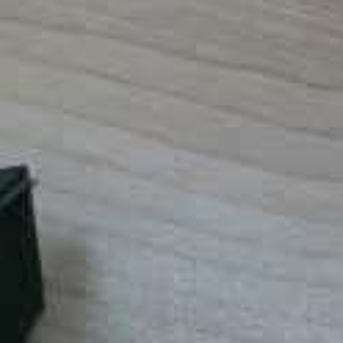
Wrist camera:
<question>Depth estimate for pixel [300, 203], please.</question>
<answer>I'd estimate 10.1 centimeters.</answer>
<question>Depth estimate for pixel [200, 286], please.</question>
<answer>I'd estimate 9.8 centimeters.</answer>
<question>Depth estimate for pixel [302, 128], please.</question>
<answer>I'd estimate 10.7 centimeters.</answer>
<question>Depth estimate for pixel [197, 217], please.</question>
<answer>I'd estimate 10.3 centimeters.</answer>
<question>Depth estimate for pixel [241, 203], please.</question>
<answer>I'd estimate 10.3 centimeters.</answer>
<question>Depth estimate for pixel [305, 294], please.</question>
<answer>I'd estimate 9.4 centimeters.</answer>
